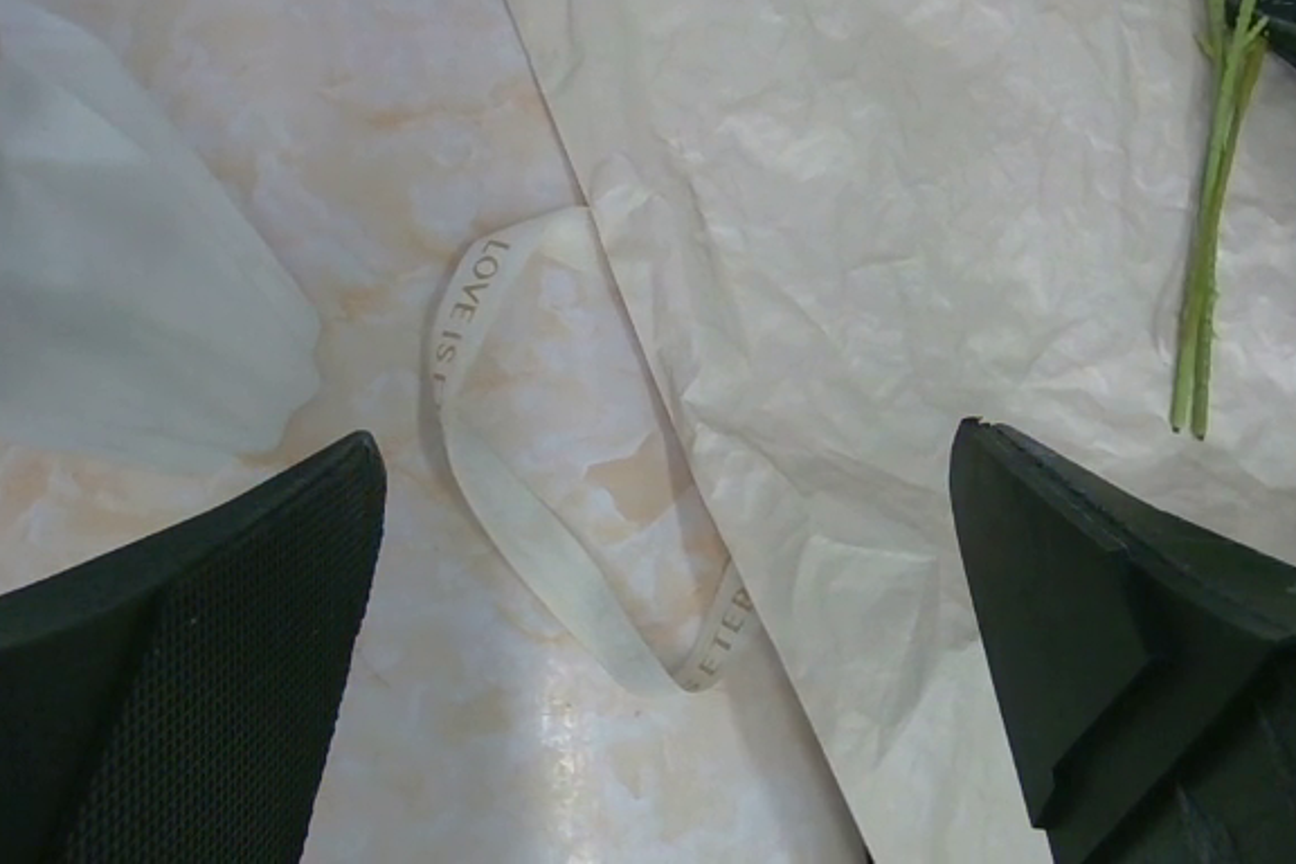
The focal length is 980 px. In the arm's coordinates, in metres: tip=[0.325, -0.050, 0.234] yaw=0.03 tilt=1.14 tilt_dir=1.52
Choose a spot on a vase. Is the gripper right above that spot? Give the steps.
Vase: pixel (16, 284)
Going straight down, the gripper lands at: (580, 532)
Offset right in the image ~ -0.104 m
Offset up in the image ~ 0.025 m
Image right, in the arm's axes = (cos(yaw), sin(yaw)) = (cos(0.03), sin(0.03)) = (1.000, 0.030)
Image up, in the arm's axes = (-sin(yaw), cos(yaw)) = (-0.030, 1.000)
Move = offset right * image right + offset up * image up = -0.104 * (1.000, 0.030) + 0.025 * (-0.030, 1.000) = (-0.105, 0.022) m
Target = tip + move = (0.325, -0.050) + (-0.105, 0.022) = (0.220, -0.028) m
Length of the move = sqrt((-0.105)**2 + 0.022**2) = 0.107 m
Lined up (within 0.02 m)? 0.107 >= 0.02, so no
